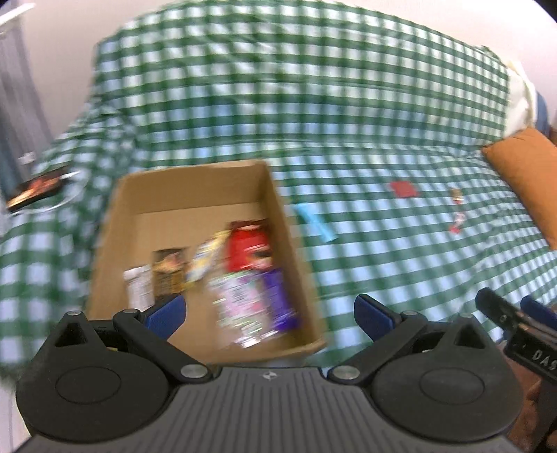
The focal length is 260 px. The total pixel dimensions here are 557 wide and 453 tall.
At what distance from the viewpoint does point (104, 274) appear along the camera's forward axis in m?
0.312

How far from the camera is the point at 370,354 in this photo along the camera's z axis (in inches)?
2.63

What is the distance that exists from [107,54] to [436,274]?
959 millimetres

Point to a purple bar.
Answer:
[278,299]

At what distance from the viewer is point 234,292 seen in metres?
0.386

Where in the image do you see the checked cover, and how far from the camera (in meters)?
[348,115], 0.673 meters

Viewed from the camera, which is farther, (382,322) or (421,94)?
(421,94)

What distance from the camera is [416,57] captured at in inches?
22.11

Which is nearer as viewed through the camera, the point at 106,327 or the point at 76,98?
the point at 106,327

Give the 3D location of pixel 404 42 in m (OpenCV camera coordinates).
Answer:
(0.394, -0.563, 0.536)

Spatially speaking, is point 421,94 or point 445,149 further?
point 445,149

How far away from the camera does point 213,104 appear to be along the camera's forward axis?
0.610 m

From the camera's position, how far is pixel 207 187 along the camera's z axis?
0.486 meters

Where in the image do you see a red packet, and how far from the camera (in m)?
(249, 249), 0.445 m

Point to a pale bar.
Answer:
(139,291)

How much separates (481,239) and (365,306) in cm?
63.2

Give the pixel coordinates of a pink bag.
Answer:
(240, 307)

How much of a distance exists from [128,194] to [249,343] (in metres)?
0.350

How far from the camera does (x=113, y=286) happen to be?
333 mm

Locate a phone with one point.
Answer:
(36, 186)

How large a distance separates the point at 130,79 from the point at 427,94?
2.900 feet

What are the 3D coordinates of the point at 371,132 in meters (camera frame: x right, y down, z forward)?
(0.308, -0.307, 0.712)

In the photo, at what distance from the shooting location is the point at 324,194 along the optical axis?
59.9cm
